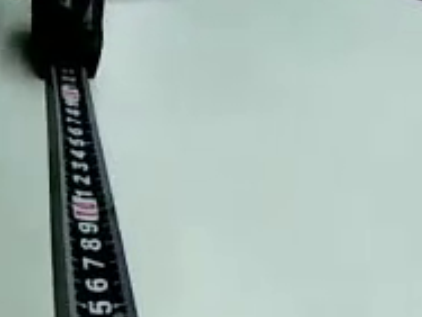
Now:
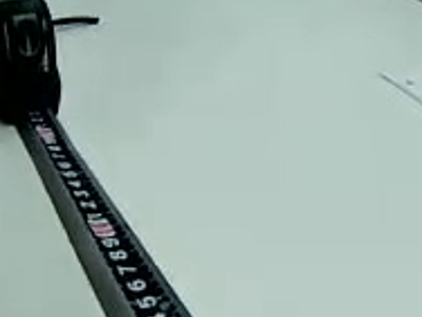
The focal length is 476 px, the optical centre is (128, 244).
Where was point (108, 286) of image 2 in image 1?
[64, 278]
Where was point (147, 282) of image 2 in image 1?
[110, 283]
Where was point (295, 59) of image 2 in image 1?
[379, 72]
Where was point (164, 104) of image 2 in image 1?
[217, 88]
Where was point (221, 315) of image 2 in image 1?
out of view
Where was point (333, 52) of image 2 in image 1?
out of view
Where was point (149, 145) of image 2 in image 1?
[182, 128]
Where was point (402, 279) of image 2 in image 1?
out of view
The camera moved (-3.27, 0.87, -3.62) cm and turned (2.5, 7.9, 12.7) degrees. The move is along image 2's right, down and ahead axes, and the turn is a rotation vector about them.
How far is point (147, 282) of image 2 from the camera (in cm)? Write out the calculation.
Same point in image 1: (110, 283)
Lens distortion: small
Without the rotation = (110, 283) rotated by (-2.5, -7.9, -12.7) degrees = (55, 315)
Shift in x = 55 - 147 = -92 px
Pixels from centre = 55 - 128 = -73 px
Depth = (focal length · move right - pixels from centre · move ahead) / shift = (476 · (-3.27) - (-73) · (-3.62)) / (-92) = (-1556.52 - 264.26) / (-92) = -1820.78 / (-92) = 19.8 cm
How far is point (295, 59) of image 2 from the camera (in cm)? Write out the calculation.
Same point in image 1: (379, 72)
Lens distortion: too large to triangulate
Depth ≈ 43.8 cm
